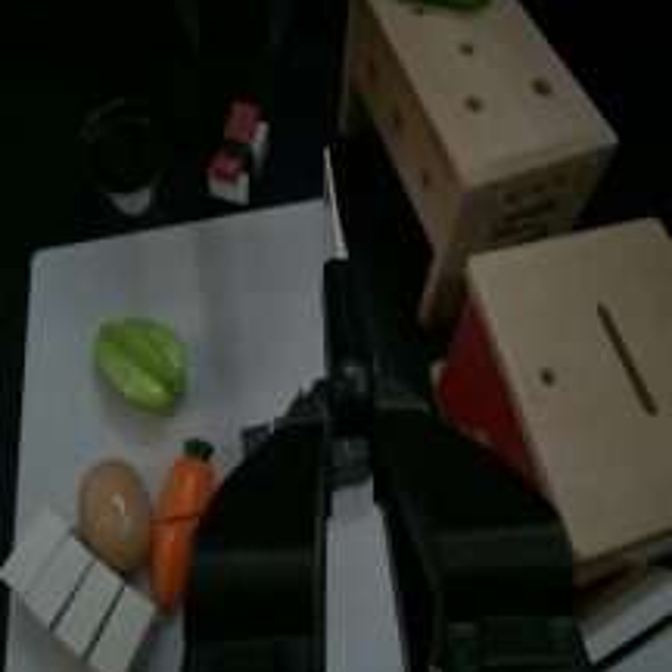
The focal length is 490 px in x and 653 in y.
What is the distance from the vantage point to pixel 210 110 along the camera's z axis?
53.7 centimetres

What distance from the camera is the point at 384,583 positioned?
0.34 meters

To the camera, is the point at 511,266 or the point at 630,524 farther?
the point at 511,266

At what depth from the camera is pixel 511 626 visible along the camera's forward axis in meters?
0.07

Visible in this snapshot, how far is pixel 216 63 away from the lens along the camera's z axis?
576mm

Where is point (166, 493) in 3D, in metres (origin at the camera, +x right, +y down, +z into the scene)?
(-0.113, 0.079, 0.322)

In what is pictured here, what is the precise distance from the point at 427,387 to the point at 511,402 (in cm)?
12.0

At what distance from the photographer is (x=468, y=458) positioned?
9.3 centimetres

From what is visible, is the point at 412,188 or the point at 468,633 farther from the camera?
the point at 412,188

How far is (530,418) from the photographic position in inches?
10.91

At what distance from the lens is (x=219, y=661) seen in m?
0.07

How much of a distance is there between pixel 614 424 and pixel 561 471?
0.04 m

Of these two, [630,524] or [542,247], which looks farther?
[542,247]

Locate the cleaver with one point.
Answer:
[334,222]

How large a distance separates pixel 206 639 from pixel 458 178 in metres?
0.30

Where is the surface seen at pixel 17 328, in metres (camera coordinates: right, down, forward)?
(-0.267, -0.005, 0.399)

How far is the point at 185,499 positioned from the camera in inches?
12.52

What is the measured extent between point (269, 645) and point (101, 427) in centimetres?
34.2
